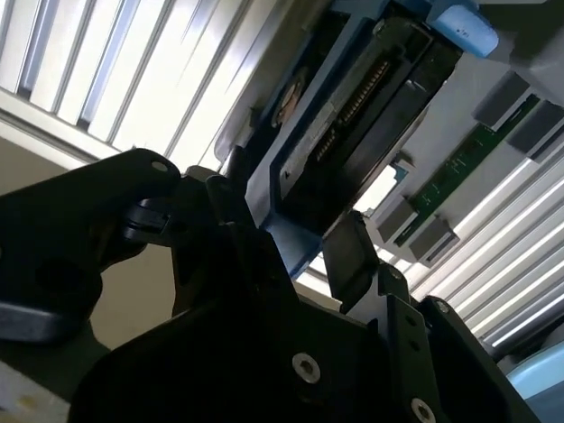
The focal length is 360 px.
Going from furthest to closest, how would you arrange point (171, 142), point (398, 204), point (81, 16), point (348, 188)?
1. point (398, 204)
2. point (171, 142)
3. point (81, 16)
4. point (348, 188)

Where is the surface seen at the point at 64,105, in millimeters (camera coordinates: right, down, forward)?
(-153, -74, 248)

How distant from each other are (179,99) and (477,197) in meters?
0.245

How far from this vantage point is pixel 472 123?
25.6 centimetres

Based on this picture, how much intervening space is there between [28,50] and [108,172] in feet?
0.689

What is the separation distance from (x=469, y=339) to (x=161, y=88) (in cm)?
23.2

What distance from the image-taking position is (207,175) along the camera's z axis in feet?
0.383

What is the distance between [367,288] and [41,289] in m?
0.089

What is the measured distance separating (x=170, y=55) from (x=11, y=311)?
21.8 cm

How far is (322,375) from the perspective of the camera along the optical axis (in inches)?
2.49

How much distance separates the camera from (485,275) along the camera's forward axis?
0.342 meters

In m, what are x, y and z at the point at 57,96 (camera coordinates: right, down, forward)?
(-0.156, -0.080, 0.245)

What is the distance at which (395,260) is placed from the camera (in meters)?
0.327

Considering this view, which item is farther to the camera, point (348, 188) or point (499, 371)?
point (348, 188)

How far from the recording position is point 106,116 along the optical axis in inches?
9.96

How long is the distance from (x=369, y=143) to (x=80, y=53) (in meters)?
0.218

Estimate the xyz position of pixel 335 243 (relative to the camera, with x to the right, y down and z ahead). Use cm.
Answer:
(2.1, 1.3, 14.1)

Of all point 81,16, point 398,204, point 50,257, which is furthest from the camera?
point 398,204

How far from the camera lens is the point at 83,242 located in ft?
0.222

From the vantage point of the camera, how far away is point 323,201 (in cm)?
11.6

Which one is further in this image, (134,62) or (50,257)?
(134,62)

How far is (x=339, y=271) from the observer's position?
12.9cm

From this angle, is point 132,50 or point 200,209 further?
point 132,50
